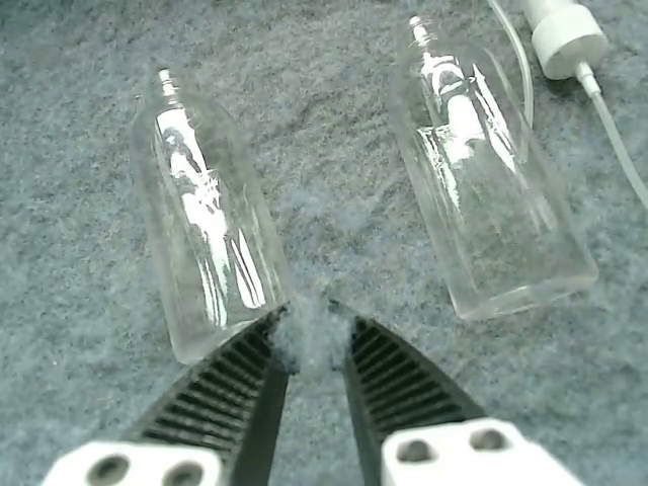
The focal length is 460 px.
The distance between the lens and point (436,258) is 6.6in.
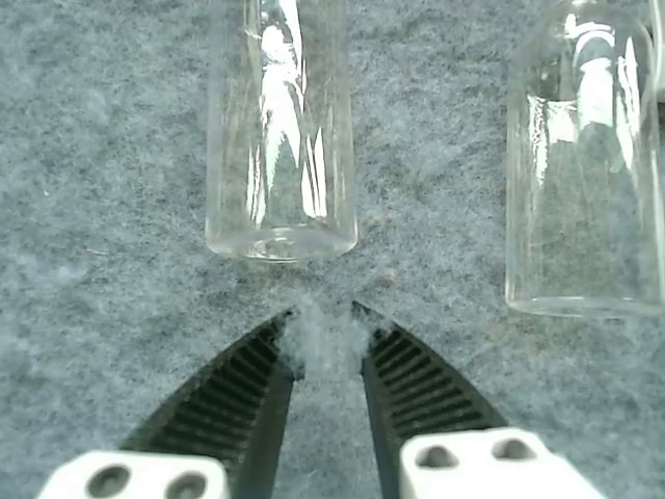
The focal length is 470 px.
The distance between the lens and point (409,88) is 6.6in.
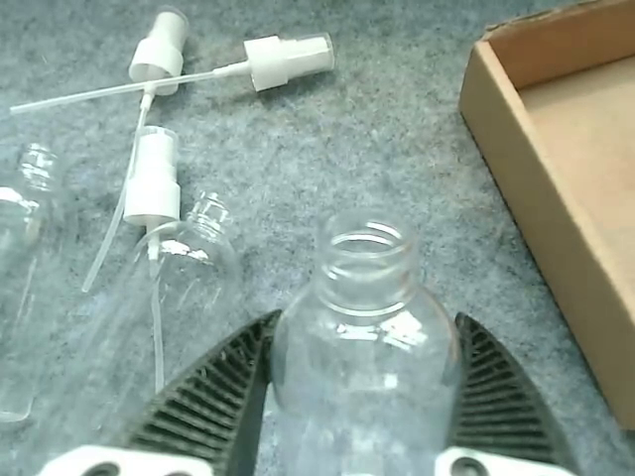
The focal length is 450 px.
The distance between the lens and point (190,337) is 7.3in.
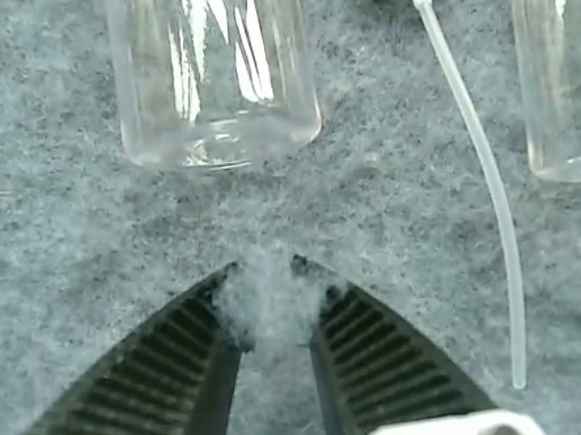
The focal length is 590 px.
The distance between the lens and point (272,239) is 5.6in.
